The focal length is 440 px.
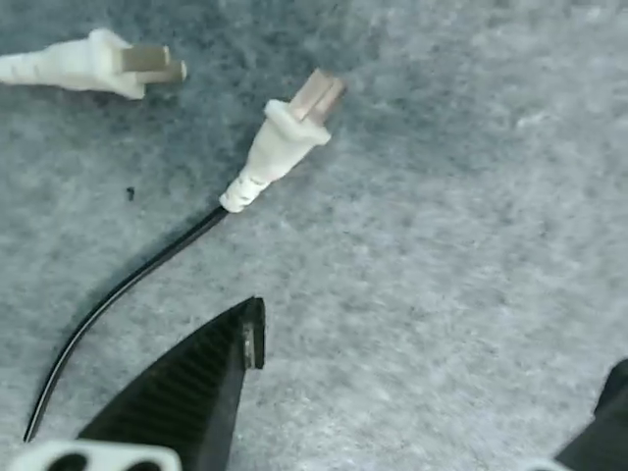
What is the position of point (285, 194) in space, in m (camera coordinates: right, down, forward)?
(-0.008, -0.013, 0.157)

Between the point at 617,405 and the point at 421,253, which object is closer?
the point at 617,405

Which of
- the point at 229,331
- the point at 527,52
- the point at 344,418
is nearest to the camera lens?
the point at 229,331

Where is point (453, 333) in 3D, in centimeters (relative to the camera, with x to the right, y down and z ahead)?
(5.6, 3.9, 17.2)

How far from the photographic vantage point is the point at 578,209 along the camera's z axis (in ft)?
0.520

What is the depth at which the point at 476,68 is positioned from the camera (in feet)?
0.477

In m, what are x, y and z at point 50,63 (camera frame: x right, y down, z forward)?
(-0.075, -0.049, 0.131)

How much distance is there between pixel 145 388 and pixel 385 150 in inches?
4.10

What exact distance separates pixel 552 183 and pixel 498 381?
8.0 centimetres

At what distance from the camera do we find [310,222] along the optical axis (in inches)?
6.27

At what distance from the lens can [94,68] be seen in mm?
128

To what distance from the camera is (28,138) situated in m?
0.153

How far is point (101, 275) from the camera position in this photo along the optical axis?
0.543ft

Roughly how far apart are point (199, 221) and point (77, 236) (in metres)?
0.045

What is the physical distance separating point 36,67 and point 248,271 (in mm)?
92

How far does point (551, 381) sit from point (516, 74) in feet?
0.392

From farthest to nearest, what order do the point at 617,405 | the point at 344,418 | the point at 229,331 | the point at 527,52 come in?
the point at 344,418 > the point at 527,52 > the point at 229,331 > the point at 617,405

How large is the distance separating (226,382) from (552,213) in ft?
0.419

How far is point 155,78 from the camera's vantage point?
0.450 feet

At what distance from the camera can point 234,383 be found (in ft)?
0.344

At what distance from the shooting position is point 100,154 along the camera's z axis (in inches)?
6.05

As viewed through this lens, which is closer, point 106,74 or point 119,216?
point 106,74

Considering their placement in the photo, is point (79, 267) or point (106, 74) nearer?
point (106, 74)
